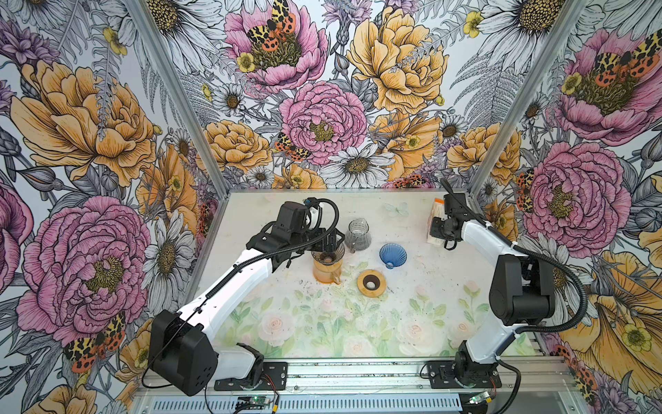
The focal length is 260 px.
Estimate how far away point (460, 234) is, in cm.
69.5
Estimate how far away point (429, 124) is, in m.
1.029
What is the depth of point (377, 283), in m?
0.921
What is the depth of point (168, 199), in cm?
87.1
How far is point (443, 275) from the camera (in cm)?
96.3
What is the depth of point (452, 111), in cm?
98.1
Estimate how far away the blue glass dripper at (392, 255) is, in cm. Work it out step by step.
True size ≈ 10.6 cm
Endpoints: (381, 245), (402, 265)
Size in the image = √((402 - 381)² + (265 - 245)²) = 29 px
Depth = focal length × true size / size in the image = 260 × 10.6 / 29 = 95.0 cm
